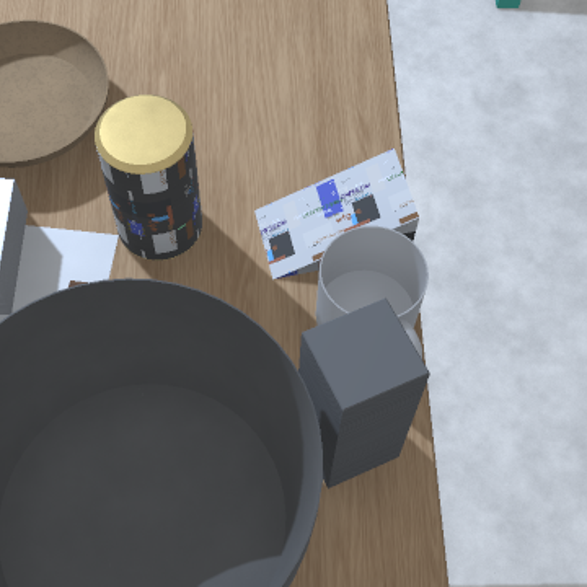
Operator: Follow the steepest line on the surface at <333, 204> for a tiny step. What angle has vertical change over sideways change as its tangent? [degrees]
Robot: Approximately 24 degrees.
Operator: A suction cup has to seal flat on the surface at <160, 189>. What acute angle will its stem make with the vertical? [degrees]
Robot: Approximately 90 degrees.
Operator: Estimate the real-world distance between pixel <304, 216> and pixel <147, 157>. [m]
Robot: Approximately 0.153 metres.
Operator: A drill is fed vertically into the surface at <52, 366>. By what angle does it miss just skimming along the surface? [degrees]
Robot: Approximately 10 degrees.
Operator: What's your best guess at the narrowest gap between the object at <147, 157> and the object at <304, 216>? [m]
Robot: Approximately 0.042 metres.
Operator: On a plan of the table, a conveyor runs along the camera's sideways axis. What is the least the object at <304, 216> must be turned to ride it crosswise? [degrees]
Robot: Approximately 74 degrees.
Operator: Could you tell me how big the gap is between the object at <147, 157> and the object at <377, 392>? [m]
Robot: Approximately 0.158 metres.
